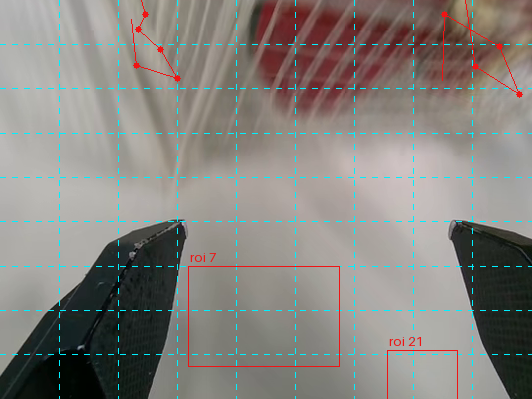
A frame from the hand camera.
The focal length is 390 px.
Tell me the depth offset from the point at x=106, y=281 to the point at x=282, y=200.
The gap is 4.7 in.
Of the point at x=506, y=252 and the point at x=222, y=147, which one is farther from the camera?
Farther: the point at x=222, y=147
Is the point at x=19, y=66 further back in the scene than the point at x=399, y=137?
No
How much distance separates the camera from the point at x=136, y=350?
Somewhere near 2.8 in.
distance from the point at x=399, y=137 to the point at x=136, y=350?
Looks like 8.4 in.
